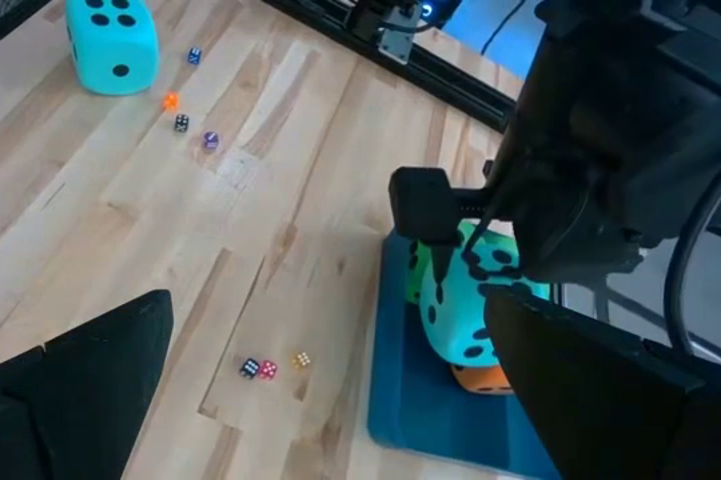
Given the big teal die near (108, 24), is the blue tray near (431, 419) down or up from it in the picture?
Answer:
Down
For the gripper to line itself up with the big teal die, does it need to move left or right?
Answer:
Left
Horizontally in the image, which side of the blue tray near (431, 419) is the gripper on?
Answer:
Left
